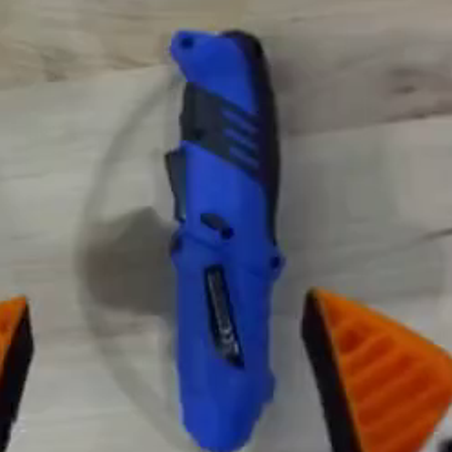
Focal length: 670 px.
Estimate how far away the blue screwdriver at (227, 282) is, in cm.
32.6
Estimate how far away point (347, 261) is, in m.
0.356
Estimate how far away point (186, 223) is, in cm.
32.1
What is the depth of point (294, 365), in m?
0.367
